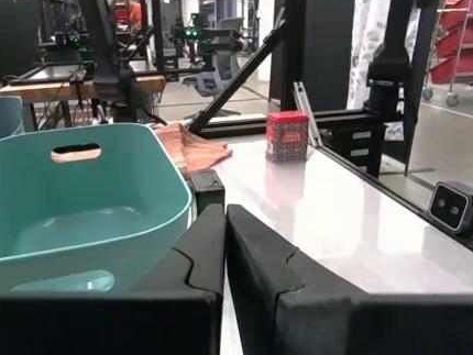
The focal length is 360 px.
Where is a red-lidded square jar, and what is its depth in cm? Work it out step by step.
Location: (286, 123)
Edges: (287, 111), (287, 161)
Span in the image = 161 - 111 = 50 px
Actual span ≈ 8.6 cm
Distance from the camera = focal length * actual span / span in the image = 360 * 8.6 / 50 = 61.9 cm
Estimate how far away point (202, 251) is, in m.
0.07
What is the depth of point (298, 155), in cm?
63.1
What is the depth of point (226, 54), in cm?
186.2
